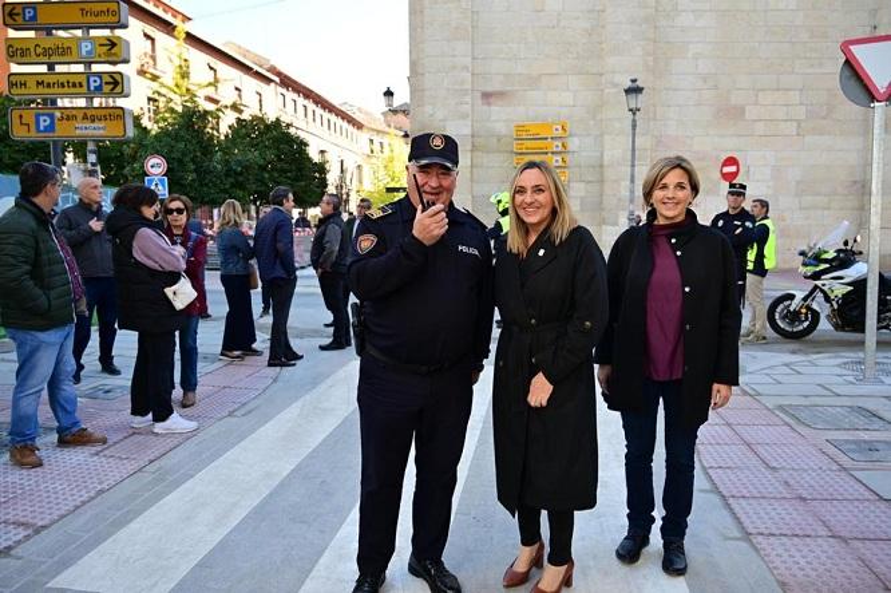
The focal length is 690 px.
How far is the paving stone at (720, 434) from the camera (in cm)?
515.2
